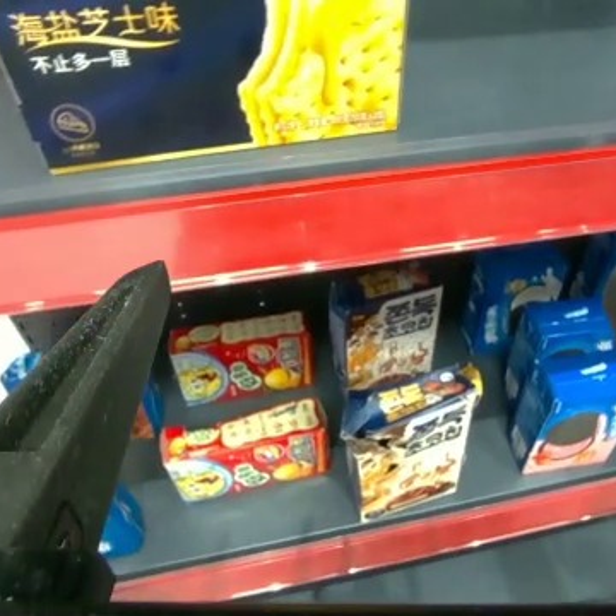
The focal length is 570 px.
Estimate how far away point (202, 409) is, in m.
0.631
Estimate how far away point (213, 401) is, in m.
0.639
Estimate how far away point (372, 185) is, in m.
0.240
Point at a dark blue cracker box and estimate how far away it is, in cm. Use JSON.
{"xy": [579, 408], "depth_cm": 51.0}
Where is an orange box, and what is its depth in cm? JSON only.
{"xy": [260, 450], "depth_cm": 52.6}
